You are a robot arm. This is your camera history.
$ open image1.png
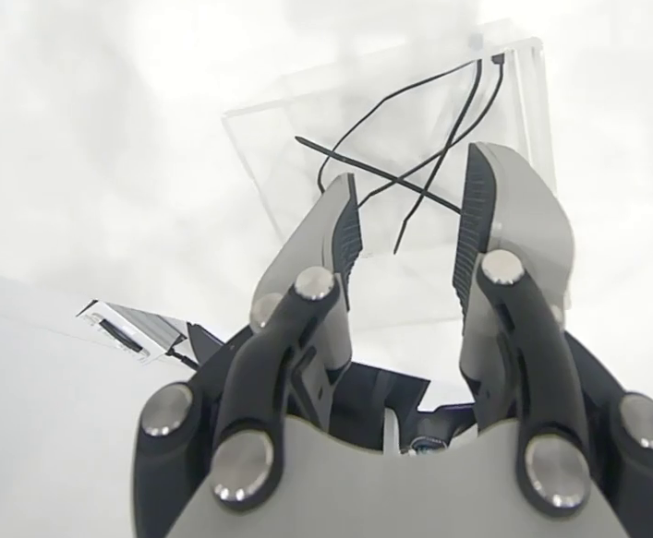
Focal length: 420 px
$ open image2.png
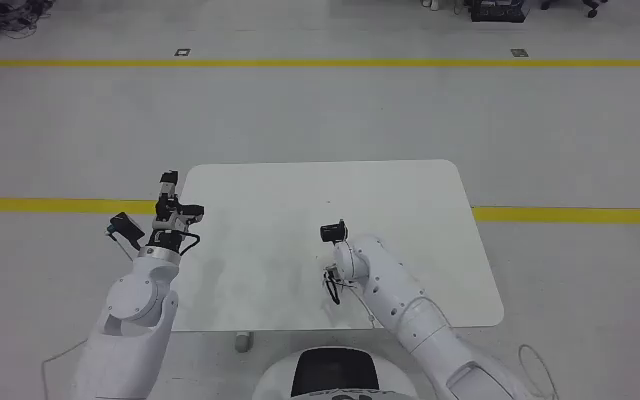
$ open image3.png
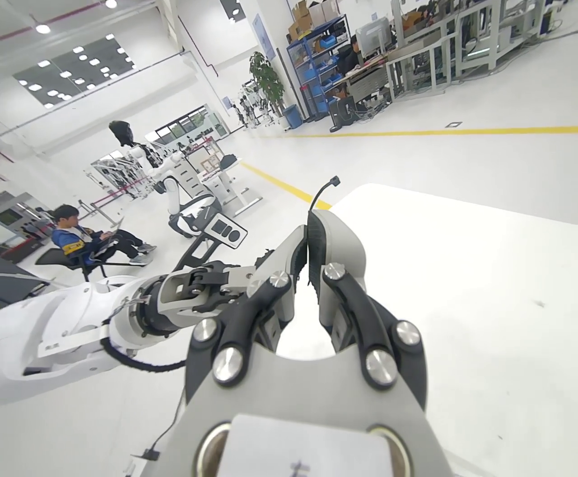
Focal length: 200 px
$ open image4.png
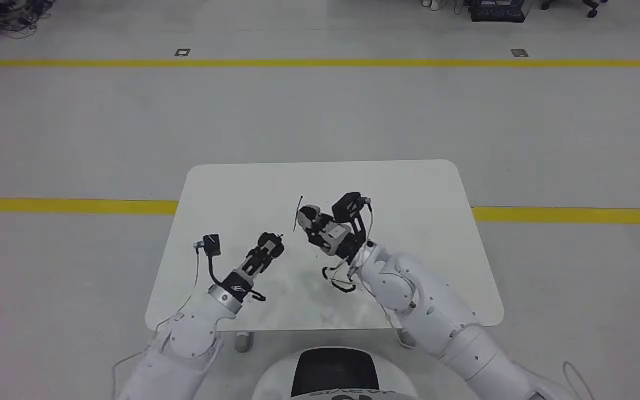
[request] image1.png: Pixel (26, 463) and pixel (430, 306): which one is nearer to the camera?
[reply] Pixel (430, 306).
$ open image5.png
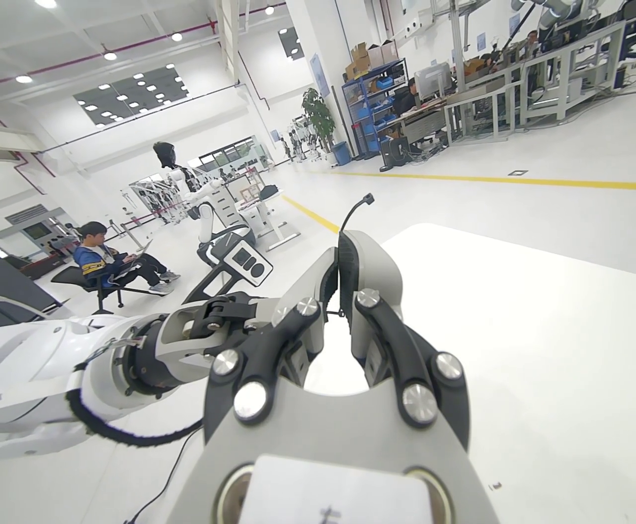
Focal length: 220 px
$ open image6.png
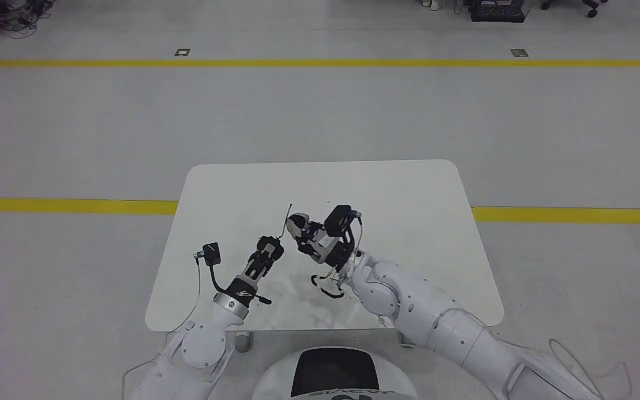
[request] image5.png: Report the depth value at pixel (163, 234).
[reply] About 497.4cm.
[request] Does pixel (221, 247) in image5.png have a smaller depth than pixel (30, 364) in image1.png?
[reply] Yes.
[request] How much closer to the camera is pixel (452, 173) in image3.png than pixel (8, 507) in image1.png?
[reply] 104.4cm.
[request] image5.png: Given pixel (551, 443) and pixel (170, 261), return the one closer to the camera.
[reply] Pixel (551, 443).
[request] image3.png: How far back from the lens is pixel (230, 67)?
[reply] About 565.0cm.
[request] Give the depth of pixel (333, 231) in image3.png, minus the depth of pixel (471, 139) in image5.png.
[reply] -350.6cm.
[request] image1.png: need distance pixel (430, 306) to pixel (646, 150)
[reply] About 12.2cm.
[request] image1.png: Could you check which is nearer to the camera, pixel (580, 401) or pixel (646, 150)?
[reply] Pixel (580, 401).
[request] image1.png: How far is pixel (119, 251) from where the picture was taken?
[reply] About 23.9cm.
